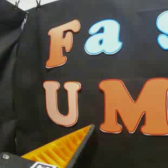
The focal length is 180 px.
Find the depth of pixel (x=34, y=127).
around 1.185 metres

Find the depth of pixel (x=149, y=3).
around 0.861 metres

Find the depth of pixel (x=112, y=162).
around 0.843 metres

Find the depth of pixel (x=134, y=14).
around 0.897 metres

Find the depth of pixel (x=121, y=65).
around 0.890 metres

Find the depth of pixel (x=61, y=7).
around 1.277 metres

